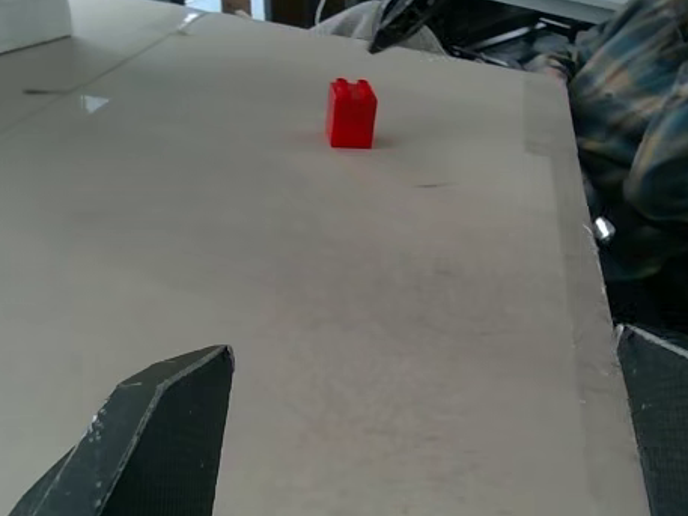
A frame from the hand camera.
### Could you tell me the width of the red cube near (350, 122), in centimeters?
Approximately 3.1 cm.

